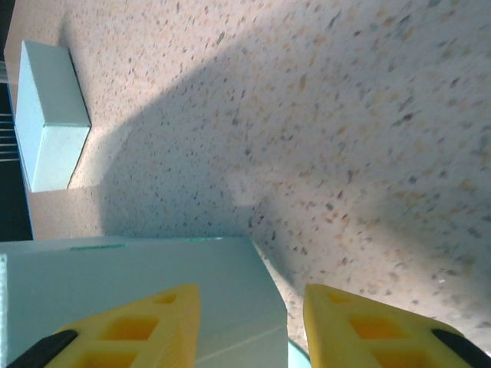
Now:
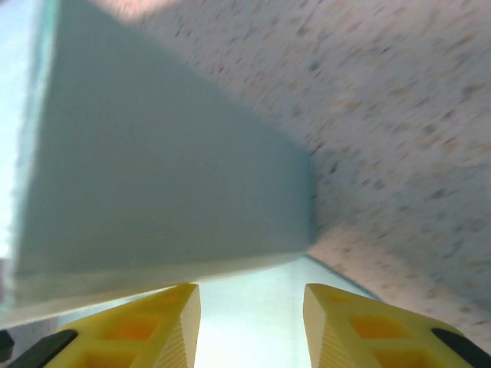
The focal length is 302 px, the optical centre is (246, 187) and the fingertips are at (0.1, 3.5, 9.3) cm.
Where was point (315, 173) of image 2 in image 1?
[261, 241]
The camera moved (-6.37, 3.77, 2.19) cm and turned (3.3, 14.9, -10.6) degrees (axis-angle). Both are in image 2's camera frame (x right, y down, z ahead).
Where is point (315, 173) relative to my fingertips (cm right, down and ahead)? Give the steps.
Same point in image 1: (261, 241)
Lens distortion: small
Without the rotation = (261, 241) rotated by (-3.3, -14.9, 10.6) degrees = (169, 255)
Shift in x = 169 − 315 = -146 px
Pixels from centre = 169 − 246 = -77 px
Depth = (focal length × move right − pixels from centre × move ahead) ÷ shift = (302 × (-6.37) − (-77) × 2.19) ÷ (-146) = (-1923.74 − (-168.63)) ÷ (-146) = -1755.11 ÷ (-146) = 12.0 cm
Right of the camera = (x − centre x) × depth ÷ focal length = (315 − 246) × 12.0 ÷ 302 = 2.7 cm
Down from the camera = (y − centre y) × depth ÷ focal length = (173 − 187) × 12.0 ÷ 302 = -0.6 cm
Offset = (right, down, depth) − fingertips = (2.7, -0.6, 12.0) − (0.1, 3.5, 9.3) = (2.6, -4.1, 2.7) cm
Would closing now pinch that exact spot? no
